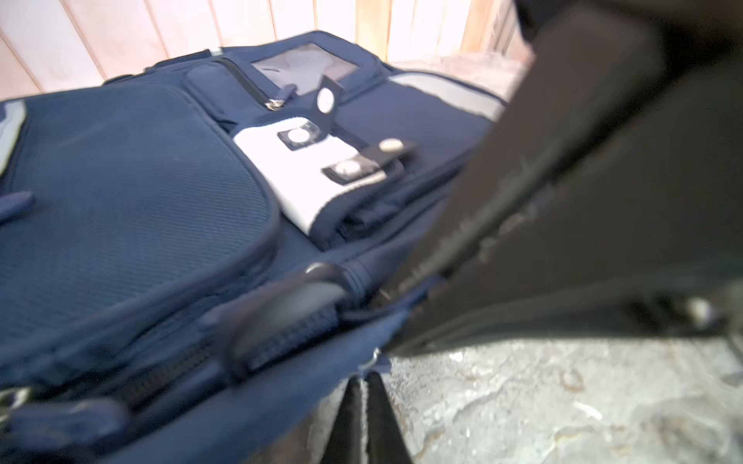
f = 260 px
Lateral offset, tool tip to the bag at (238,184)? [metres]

0.064 left

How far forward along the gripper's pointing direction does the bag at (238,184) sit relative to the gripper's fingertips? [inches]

2.8

